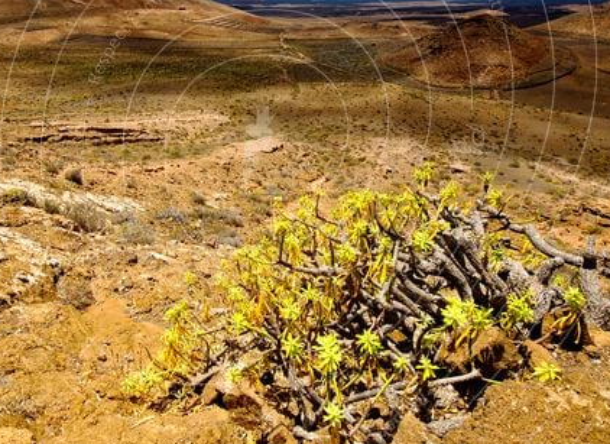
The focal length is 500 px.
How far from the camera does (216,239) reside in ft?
35.5

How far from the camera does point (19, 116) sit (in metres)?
25.1

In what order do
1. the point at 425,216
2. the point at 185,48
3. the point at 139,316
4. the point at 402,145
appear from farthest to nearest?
the point at 185,48 → the point at 402,145 → the point at 139,316 → the point at 425,216

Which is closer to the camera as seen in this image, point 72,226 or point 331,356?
point 331,356

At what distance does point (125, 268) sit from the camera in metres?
7.81

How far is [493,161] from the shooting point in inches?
988

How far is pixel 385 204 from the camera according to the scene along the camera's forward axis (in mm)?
5158

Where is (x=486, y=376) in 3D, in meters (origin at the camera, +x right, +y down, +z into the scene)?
(1.30, 1.12, 3.89)

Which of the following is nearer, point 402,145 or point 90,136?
point 90,136

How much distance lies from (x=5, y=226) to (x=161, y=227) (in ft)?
11.7

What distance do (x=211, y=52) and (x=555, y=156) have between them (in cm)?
4151

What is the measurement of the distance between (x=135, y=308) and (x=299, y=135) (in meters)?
21.8

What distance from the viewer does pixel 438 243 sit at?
16.5 feet

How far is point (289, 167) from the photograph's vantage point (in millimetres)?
21140

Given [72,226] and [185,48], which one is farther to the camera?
[185,48]

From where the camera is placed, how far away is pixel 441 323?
4.56m

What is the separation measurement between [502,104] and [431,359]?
3689cm

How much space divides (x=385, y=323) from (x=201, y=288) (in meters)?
3.16

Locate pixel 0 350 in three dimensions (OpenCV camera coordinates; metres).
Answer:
(-3.12, 1.31, 4.90)

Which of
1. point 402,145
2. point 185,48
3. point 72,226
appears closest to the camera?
point 72,226

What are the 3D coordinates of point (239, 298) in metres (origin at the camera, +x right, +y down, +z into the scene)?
(-0.64, 0.71, 4.73)

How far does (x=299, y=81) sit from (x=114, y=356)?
130 ft

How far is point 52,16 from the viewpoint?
242ft
